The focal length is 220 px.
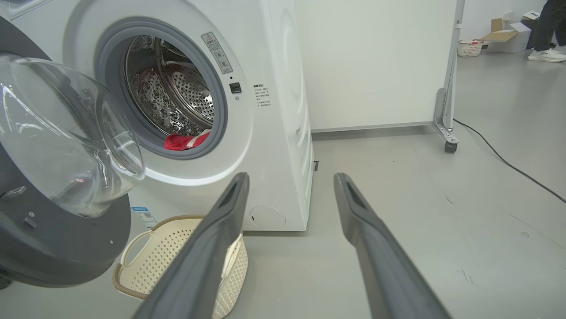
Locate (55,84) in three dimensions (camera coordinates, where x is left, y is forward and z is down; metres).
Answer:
(0.314, 0.287, -0.101)

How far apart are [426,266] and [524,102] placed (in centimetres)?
119.7

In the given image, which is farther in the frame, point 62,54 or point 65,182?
point 62,54

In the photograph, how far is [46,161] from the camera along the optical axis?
0.25 meters

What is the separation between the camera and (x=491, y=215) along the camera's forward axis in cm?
57.1

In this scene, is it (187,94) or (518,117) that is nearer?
(187,94)

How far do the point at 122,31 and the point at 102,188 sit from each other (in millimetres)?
293

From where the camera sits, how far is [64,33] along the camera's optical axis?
0.40 meters

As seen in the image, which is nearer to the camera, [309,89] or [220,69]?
[220,69]

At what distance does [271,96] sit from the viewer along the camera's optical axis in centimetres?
40.0

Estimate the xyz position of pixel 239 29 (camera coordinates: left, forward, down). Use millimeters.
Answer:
(68, 347, -205)

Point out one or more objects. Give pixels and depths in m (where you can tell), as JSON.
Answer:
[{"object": "steel drum", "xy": [177, 88], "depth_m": 0.678}, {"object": "grey rubber ring", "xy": [221, 111]}]

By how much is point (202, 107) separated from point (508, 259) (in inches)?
35.25

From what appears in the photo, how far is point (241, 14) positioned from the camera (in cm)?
33.4

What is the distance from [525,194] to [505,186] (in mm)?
52

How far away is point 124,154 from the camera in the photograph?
34.8 cm

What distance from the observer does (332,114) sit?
983 millimetres

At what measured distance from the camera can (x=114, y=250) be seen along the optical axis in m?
0.33
